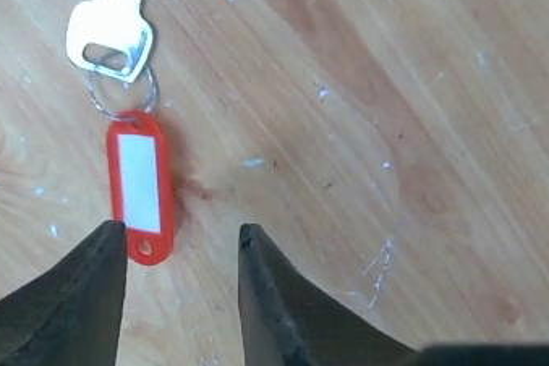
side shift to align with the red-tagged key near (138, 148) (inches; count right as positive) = -0.6
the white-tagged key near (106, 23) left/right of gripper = left
